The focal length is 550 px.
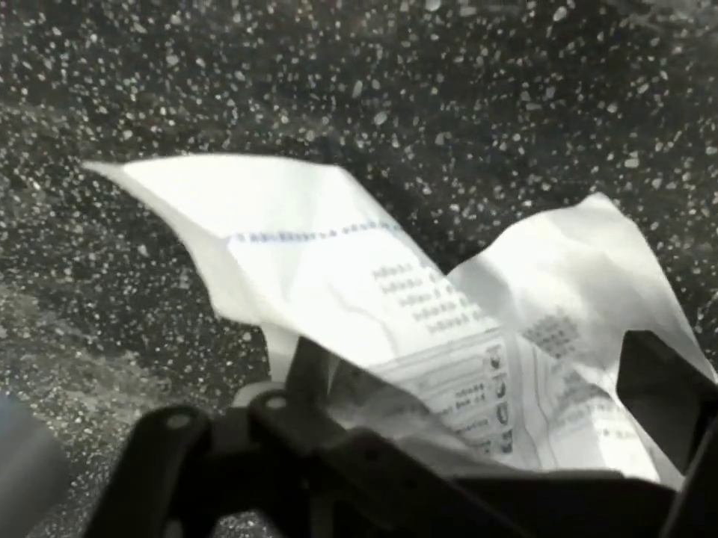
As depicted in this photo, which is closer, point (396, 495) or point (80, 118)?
point (396, 495)

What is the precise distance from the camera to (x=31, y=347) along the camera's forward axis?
235 mm

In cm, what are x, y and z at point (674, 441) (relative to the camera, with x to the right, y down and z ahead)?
(7.7, 4.2, 13.1)

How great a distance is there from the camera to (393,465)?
88 millimetres

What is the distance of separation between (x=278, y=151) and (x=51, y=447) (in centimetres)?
19.2

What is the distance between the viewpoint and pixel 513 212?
16.1 cm

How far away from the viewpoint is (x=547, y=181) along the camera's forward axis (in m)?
0.154

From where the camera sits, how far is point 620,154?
0.146 metres

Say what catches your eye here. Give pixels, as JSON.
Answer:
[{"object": "paper", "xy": [332, 277]}]

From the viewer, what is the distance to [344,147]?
0.162 metres

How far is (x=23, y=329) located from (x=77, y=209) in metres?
0.071

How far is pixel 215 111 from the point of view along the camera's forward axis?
0.166 meters

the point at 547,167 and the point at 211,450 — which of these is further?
the point at 547,167

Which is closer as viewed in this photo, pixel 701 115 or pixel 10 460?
pixel 701 115

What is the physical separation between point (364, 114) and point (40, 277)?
0.478 feet

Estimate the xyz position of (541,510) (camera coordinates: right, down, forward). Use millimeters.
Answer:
(29, 38, 85)

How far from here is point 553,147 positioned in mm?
150

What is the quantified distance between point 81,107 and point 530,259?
14.8 cm
